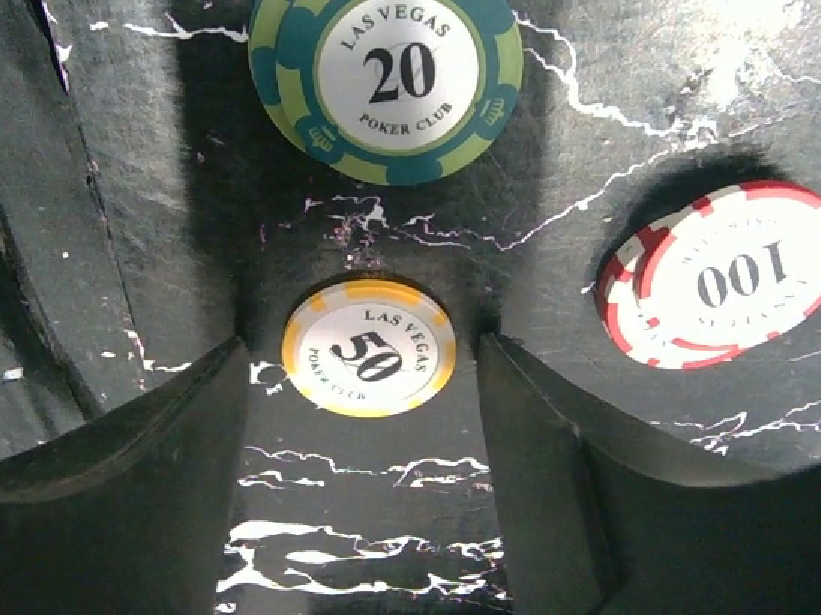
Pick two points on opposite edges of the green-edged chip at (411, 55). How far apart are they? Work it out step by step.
Physical span ≈ 4.0 cm
Edges: (287, 118), (509, 7)
Span in the image = √((509 − 287)² + (118 − 7)²) = 248 px
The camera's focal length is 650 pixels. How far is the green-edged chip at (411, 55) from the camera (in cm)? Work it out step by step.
Depth = focal length × physical span / span in the image = 650 × 4.0 / 248 = 10.5 cm
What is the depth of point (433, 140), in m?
0.112
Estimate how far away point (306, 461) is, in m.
0.175
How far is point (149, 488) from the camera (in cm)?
7.9
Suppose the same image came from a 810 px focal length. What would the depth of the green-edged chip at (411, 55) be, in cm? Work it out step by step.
Depth = focal length × physical span / span in the image = 810 × 4.0 / 248 = 13.1 cm
